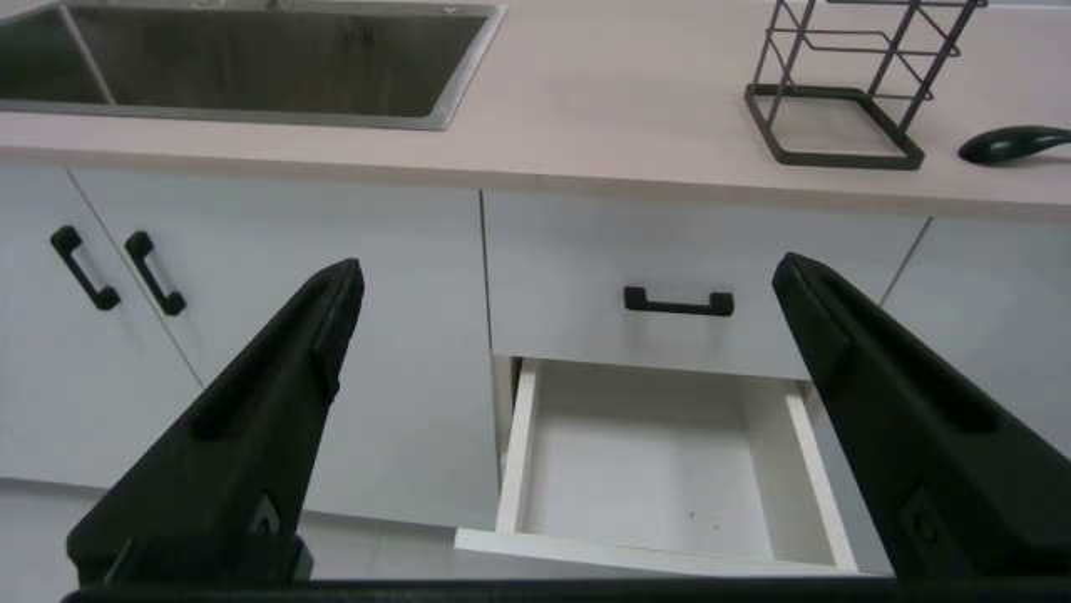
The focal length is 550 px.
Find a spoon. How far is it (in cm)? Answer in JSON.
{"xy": [998, 144], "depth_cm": 44.6}
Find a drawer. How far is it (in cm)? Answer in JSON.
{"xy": [663, 478], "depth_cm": 67.6}
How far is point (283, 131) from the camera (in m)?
0.48
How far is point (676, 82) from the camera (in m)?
0.59
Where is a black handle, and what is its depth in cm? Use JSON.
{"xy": [139, 243], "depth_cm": 52.3}
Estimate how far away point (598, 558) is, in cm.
44.9
